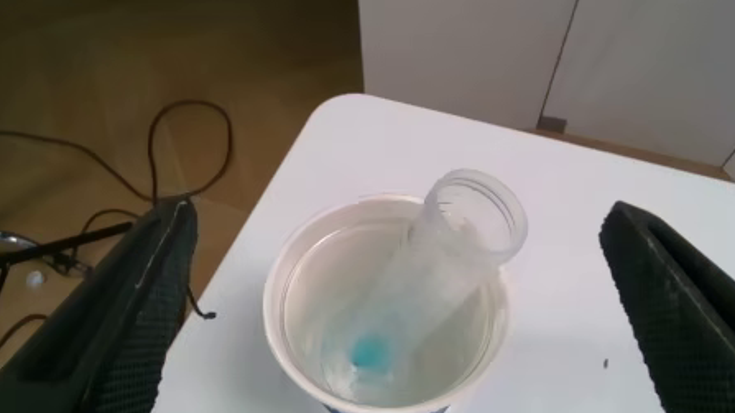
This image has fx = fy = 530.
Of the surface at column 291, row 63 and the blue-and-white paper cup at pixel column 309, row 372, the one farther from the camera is the surface at column 291, row 63.
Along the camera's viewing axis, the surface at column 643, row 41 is 100.0 cm out.
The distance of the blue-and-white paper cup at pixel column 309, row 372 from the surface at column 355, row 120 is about 20.9 cm.
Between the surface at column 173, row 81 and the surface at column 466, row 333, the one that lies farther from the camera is the surface at column 173, row 81.
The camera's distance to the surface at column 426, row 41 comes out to 106.4 cm.
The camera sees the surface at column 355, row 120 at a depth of 34.1 cm.
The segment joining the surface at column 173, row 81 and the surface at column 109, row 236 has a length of 56.7 cm.
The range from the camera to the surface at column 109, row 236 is 117.0 cm.
